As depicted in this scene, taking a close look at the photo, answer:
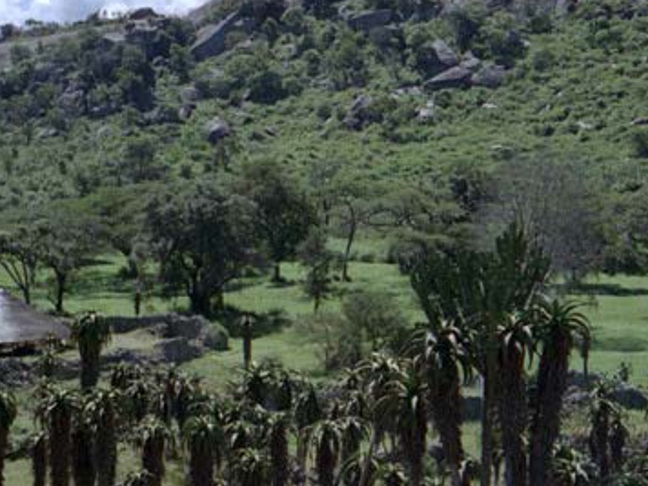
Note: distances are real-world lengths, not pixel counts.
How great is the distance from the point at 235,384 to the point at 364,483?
655 inches

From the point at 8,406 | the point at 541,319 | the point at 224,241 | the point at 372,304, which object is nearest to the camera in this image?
the point at 541,319

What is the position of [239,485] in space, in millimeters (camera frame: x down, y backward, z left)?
(9180, -40575, 3103)

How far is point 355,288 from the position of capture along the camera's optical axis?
7650 centimetres

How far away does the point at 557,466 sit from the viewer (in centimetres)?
3739

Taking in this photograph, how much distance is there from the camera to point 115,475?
4394 cm

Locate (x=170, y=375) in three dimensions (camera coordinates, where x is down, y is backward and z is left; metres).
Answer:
(5.77, -46.71, 6.62)

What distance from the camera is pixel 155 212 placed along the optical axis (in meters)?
74.1

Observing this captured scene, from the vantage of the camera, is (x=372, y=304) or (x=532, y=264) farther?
(x=372, y=304)

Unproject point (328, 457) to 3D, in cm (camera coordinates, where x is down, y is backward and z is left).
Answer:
(764, -3749, -25)

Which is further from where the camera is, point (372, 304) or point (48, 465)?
point (372, 304)

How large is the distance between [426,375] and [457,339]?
56.3 inches

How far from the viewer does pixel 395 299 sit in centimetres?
6988

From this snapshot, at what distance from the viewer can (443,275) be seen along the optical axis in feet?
105

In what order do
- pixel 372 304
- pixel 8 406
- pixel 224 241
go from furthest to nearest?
pixel 224 241, pixel 372 304, pixel 8 406

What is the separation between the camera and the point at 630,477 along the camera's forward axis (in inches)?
1373

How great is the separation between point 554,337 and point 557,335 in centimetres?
13

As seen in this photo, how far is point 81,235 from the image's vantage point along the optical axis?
78817 mm

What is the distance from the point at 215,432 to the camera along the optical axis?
39.7 m

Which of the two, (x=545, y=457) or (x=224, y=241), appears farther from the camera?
(x=224, y=241)

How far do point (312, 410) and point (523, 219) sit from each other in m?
36.4

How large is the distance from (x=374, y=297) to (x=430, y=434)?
1157 cm

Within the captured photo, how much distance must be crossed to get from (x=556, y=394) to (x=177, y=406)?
2007 centimetres
